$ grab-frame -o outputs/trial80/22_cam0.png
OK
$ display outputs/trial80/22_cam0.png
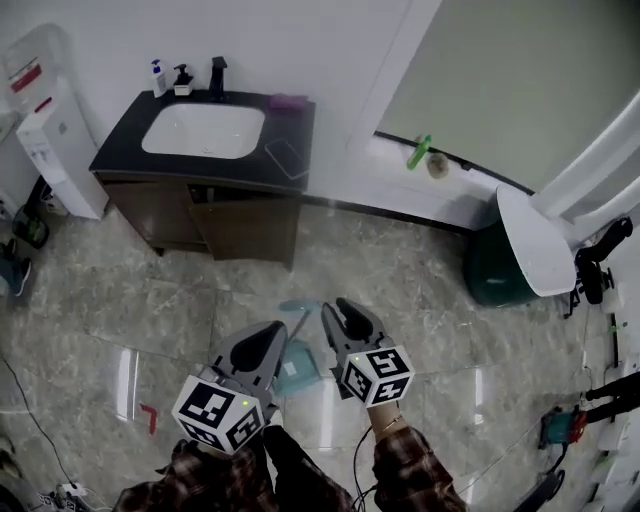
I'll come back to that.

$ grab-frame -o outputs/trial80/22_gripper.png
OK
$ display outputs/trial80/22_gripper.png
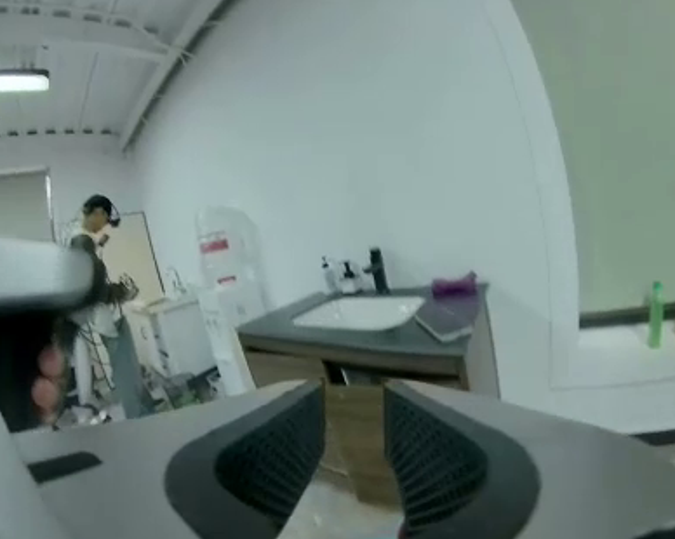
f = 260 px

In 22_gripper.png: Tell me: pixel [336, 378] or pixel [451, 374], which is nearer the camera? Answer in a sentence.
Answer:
From the camera's viewpoint, the closer of pixel [336, 378] and pixel [451, 374] is pixel [451, 374].
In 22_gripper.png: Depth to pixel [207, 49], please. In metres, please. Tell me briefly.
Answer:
The photo places pixel [207, 49] at a depth of 1.55 metres.
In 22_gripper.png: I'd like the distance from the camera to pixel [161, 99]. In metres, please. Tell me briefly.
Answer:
The photo places pixel [161, 99] at a depth of 2.17 metres.
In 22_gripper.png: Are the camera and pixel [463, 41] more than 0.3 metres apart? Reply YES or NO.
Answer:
YES
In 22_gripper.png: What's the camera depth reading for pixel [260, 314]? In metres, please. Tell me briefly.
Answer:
The z-distance from the camera to pixel [260, 314] is 1.63 metres.
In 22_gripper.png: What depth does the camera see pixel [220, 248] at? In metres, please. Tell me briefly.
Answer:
The scene depth at pixel [220, 248] is 1.49 metres.
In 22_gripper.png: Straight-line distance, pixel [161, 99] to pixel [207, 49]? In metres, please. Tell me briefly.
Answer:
As the crow flies, pixel [161, 99] to pixel [207, 49] is 1.06 metres.
